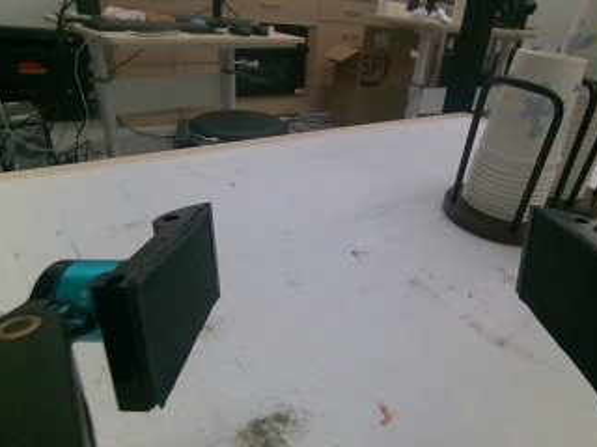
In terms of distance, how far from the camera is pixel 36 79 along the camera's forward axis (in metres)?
2.17

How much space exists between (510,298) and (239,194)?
247 millimetres

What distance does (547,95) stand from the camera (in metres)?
0.28

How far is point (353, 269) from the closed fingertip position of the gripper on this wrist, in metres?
0.18

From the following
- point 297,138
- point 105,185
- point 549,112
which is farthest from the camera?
point 297,138

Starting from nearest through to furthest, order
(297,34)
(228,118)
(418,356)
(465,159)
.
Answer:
(418,356)
(465,159)
(228,118)
(297,34)

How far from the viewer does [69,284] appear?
0.263 feet

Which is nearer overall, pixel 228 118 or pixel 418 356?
pixel 418 356

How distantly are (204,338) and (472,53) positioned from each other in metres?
1.69

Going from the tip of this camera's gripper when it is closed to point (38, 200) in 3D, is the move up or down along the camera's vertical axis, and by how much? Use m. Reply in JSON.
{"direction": "up", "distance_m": 0.027}

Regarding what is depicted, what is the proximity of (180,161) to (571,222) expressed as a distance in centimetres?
41.8

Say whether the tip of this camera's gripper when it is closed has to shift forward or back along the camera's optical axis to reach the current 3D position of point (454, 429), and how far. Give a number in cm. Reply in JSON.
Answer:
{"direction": "forward", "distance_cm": 7.0}

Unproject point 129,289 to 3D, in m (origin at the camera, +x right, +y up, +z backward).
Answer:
(-0.027, -0.011, -0.067)

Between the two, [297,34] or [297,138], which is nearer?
[297,138]

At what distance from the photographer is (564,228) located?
0.08 metres

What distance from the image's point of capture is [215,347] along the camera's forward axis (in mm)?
222

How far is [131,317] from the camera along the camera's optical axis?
6.7 cm

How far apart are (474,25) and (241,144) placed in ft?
4.65

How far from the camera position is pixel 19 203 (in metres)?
0.35

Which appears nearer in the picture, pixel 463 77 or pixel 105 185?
pixel 105 185

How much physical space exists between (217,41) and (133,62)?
0.71 metres

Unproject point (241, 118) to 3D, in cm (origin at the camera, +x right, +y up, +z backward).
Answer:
(-18.6, 35.0, -136.4)

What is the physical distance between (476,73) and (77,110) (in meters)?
2.05

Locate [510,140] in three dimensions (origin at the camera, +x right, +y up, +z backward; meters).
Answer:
(0.174, 0.068, -0.318)

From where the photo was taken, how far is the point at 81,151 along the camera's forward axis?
196.3 centimetres

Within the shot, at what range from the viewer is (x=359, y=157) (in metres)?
0.50

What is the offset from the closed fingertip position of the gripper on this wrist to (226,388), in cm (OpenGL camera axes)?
(-5.4, -7.3, -8.7)
